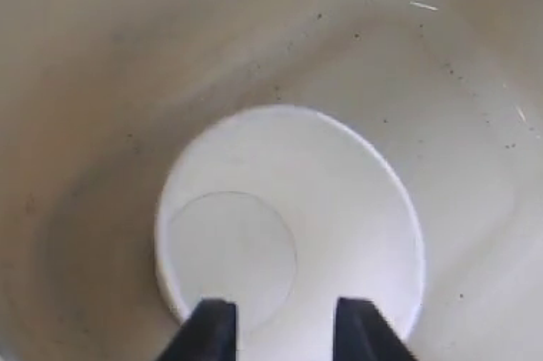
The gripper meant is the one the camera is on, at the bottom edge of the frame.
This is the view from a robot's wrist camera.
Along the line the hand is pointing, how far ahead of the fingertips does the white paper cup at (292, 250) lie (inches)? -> 5.0 in.
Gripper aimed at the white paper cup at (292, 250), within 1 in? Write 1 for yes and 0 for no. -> 0
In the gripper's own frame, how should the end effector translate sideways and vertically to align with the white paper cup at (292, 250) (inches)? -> 0.1 in right, then 1.9 in down.
